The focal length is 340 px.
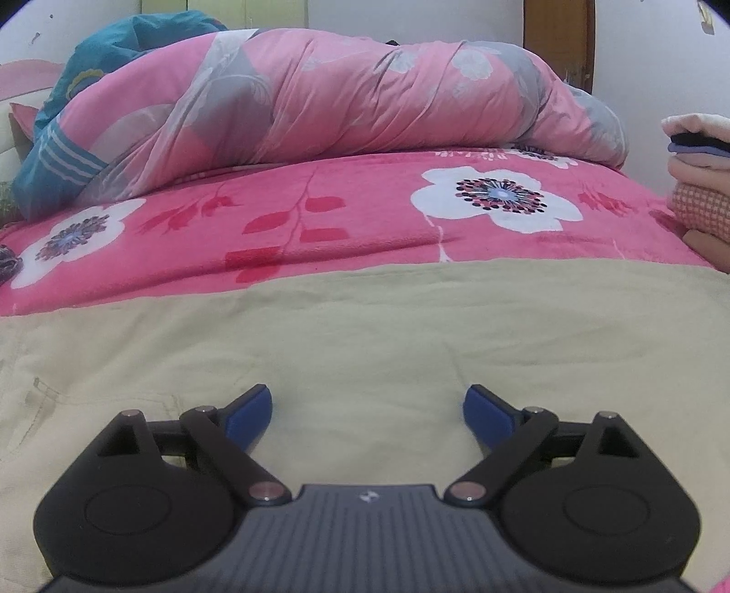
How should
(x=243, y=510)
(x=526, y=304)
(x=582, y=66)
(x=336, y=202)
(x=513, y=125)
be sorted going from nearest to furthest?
(x=243, y=510) < (x=526, y=304) < (x=336, y=202) < (x=513, y=125) < (x=582, y=66)

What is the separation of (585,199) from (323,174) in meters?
0.41

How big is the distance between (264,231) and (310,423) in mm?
240

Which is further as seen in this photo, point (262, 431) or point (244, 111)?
point (244, 111)

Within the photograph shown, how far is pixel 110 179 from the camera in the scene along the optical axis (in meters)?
0.43

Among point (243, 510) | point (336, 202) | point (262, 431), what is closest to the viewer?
point (243, 510)

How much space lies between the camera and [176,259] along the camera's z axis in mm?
275

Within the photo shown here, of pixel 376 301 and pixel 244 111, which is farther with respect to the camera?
pixel 244 111

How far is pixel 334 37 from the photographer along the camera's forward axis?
0.49 metres

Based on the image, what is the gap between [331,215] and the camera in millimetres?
354

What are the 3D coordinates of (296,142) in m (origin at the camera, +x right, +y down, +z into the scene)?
(-0.113, -0.272, 0.493)

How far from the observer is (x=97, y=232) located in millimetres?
357

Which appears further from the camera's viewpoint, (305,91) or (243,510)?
(305,91)

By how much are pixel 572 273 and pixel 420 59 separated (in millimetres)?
524

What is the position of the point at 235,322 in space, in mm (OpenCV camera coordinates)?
(-77, 6, 189)

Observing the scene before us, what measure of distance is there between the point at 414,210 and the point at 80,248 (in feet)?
1.42

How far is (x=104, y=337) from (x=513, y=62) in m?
0.84

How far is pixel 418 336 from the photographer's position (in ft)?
0.60

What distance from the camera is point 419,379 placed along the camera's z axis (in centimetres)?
16.1

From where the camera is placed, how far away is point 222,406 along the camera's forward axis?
144mm

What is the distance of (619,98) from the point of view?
1.17m

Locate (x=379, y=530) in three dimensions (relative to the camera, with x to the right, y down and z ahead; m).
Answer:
(0.002, 0.038, 0.051)

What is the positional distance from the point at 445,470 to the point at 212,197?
43.9 centimetres
